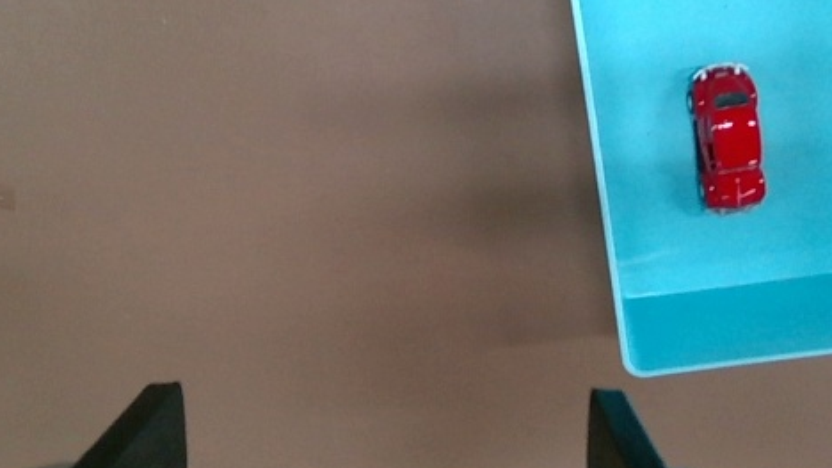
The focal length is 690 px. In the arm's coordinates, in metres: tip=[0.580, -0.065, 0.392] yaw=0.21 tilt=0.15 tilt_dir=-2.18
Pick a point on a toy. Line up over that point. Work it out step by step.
Toy: pixel (728, 141)
Going straight down, the gripper lands at: (472, 124)
Offset right in the picture ≈ 0.186 m
Offset up in the picture ≈ -0.005 m
Picture right, in the arm's axes = (cos(yaw), sin(yaw)) = (cos(0.21), sin(0.21)) = (0.978, 0.208)
Picture up, in the arm's axes = (-sin(yaw), cos(yaw)) = (-0.208, 0.978)
Move = offset right × picture right + offset up × picture up = 0.186 × (0.978, 0.208) + (-0.005) × (-0.208, 0.978) = (0.183, 0.034) m
New position = tip + move = (0.580, -0.065) + (0.183, 0.034) = (0.763, -0.031) m
Length of the move = √(0.183² + 0.034²) = 0.186 m
Lined up already (within 0.02 m)? 0.186 ≥ 0.02, so no
